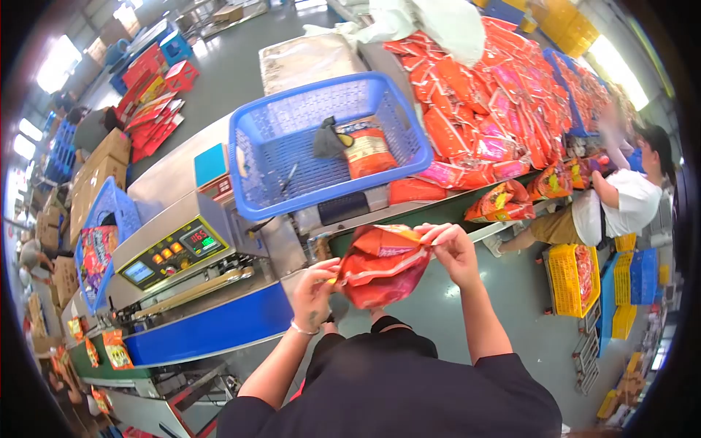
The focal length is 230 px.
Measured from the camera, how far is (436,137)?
27.85 inches

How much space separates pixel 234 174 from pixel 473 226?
770 mm

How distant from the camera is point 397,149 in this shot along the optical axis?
0.778 metres

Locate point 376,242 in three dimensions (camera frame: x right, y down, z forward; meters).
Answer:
(0.050, 0.038, 0.401)

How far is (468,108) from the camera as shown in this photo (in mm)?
691

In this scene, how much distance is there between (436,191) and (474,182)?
0.478 ft

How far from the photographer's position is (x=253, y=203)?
2.034ft

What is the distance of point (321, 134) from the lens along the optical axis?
769 millimetres

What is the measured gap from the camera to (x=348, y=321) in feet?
4.650

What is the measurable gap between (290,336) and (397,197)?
0.552 metres

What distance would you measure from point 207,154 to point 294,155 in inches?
13.93

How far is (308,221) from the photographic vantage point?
29.28 inches

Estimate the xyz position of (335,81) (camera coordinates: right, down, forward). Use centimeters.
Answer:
(-4.6, -47.4, 65.4)

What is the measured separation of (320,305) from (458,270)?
23.6 centimetres

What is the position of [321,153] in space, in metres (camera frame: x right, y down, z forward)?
(-0.096, -0.239, 0.758)

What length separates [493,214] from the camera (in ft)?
1.880

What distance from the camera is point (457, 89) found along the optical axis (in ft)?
2.029

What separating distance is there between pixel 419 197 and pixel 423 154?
17.1 cm
